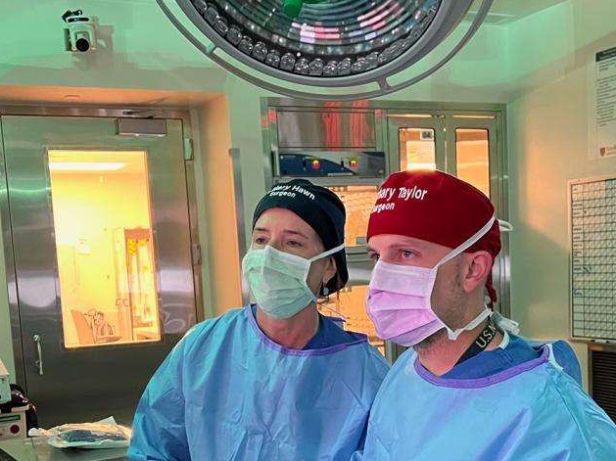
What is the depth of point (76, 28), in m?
2.711
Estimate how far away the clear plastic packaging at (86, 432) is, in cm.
210.9
